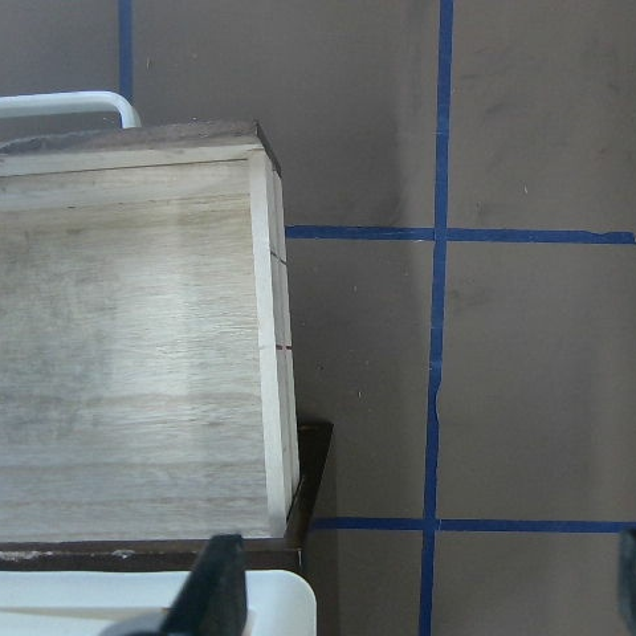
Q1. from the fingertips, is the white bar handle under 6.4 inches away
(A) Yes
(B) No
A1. B

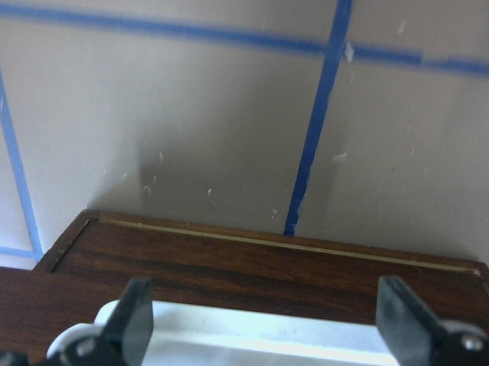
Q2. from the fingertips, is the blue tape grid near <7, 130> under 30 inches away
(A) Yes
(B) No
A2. A

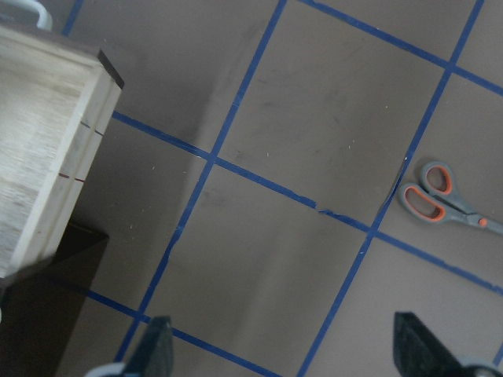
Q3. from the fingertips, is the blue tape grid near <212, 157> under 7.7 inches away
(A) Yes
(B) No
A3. B

